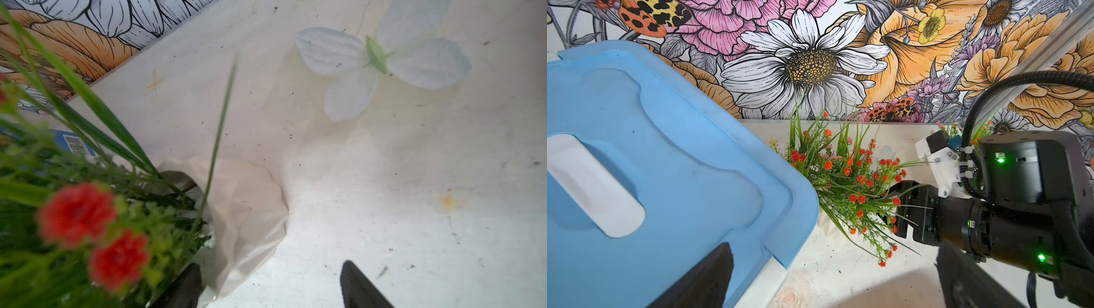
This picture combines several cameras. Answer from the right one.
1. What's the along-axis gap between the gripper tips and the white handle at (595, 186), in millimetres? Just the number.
68
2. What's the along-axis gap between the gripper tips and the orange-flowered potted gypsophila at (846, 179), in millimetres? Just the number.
150
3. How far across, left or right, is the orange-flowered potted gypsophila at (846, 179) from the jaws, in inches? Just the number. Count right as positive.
0.4
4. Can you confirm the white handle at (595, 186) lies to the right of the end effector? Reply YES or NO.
NO
